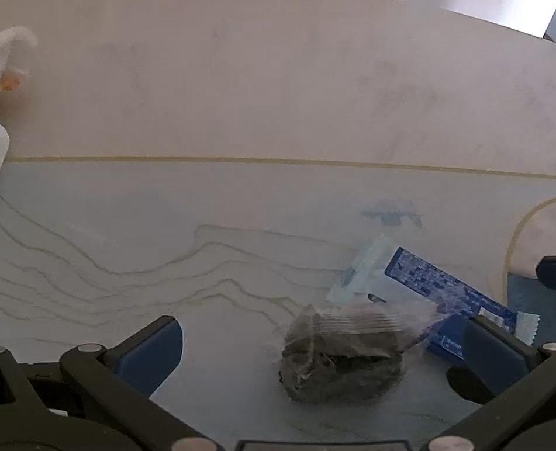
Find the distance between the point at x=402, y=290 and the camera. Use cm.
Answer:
19.4
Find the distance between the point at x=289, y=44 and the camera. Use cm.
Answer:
35.3
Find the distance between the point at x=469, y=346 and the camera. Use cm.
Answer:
12.5
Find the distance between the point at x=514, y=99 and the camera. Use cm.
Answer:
35.8
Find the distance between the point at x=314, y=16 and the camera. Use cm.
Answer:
39.8
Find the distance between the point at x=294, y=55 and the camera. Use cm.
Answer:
34.0
